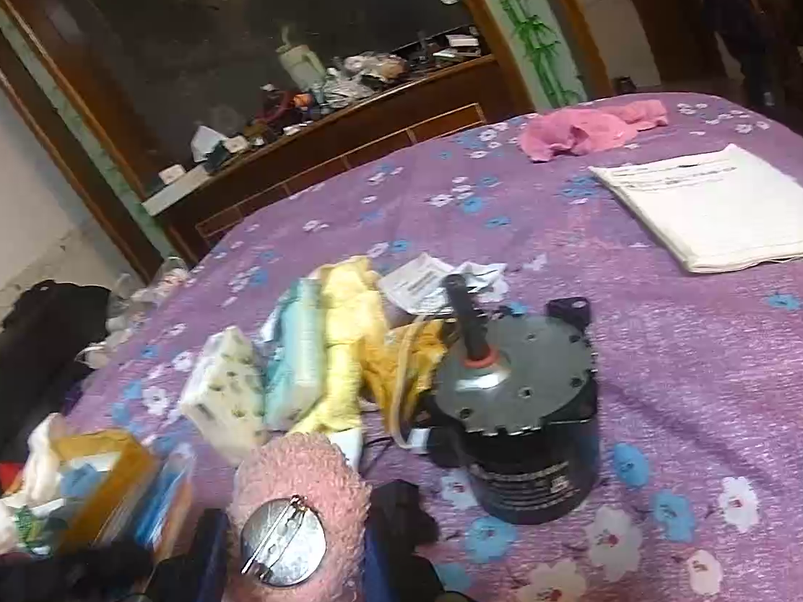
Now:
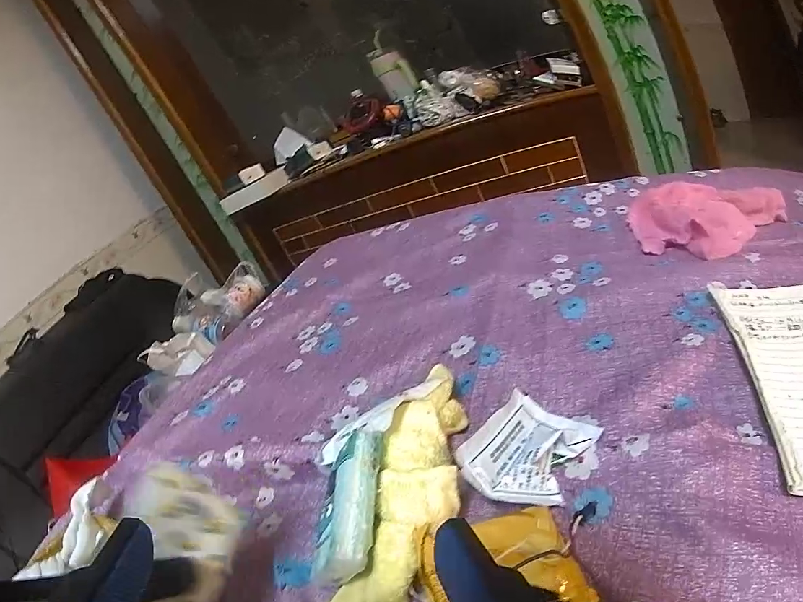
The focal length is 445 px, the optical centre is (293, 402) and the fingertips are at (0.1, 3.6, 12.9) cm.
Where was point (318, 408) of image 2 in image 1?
[255, 319]
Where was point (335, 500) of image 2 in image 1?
[285, 342]
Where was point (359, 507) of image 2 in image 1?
[310, 340]
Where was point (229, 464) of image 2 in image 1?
[178, 368]
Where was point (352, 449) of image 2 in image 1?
[295, 294]
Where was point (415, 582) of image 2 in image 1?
[363, 389]
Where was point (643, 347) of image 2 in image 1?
[536, 215]
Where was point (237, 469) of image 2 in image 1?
[186, 371]
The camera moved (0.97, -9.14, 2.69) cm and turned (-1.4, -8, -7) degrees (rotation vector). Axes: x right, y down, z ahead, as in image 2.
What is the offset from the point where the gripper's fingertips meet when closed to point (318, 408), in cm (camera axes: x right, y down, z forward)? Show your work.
Match in image 1: (255, 319)
Lens distortion: small
With the camera's turn undone = (255, 319) rotated by (1.4, 8, 7) degrees = (328, 308)
Shift in y = 308 - 408 = -100 px
Pixels from centre = 308 - 402 = -94 px
Depth = (focal length * move down - pixels from centre * move ahead) / shift = (445 * (-9.14) - (-94) * 2.69) / (-100) = (-4067.3 - (-252.86)) / (-100) = -3814.44 / (-100) = 38.1 cm
Right of the camera = (x - centre x) * depth / focal length = (318 - 293) * 38.1 / 445 = 2.1 cm
Down from the camera = (y - centre y) * depth / focal length = (408 - 402) * 38.1 / 445 = 0.5 cm
From the fingertips = (right, down, depth) - fingertips = (2.1, 0.5, 38.1) - (0.1, 3.6, 12.9) = (2.0, -3.1, 25.2) cm
Is that point where the fingertips would close? no
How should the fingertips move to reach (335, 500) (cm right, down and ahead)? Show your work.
Match in image 1: (285, 342)
Lens distortion: small
With the camera's turn undone = (285, 342) rotated by (1.4, 8, 7) degrees = (356, 334)
Shift in y = 334 - 500 = -166 px
Pixels from centre = 334 - 402 = -68 px
Depth = (focal length * move down - pixels from centre * move ahead) / shift = (445 * (-9.14) - (-68) * 2.69) / (-166) = (-4067.3 - (-182.92)) / (-166) = -3884.38 / (-166) = 23.4 cm
Right of the camera ~ 2.3 cm
Down from the camera ~ 5.3 cm
From the fingertips = (right, down, depth) - fingertips = (2.3, 5.3, 23.4) - (0.1, 3.6, 12.9) = (2.2, 1.7, 10.5) cm
Is that point where the fingertips would close? no
